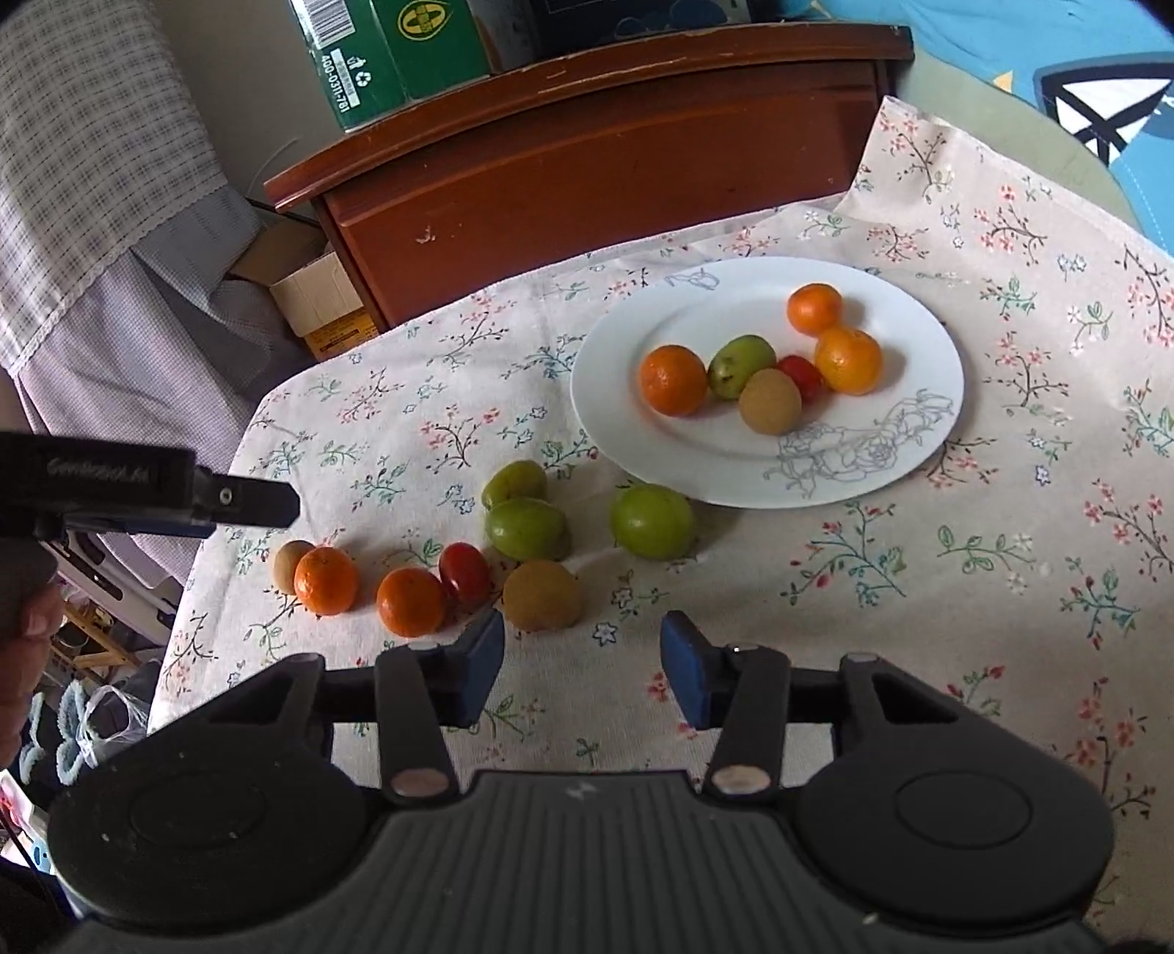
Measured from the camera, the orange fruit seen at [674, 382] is 0.241 meters away.
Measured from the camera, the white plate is 0.211 meters away.
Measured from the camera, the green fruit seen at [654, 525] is 0.199 meters away.
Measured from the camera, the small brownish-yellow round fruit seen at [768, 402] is 0.223 meters away.
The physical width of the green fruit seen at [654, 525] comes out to 0.032 meters.
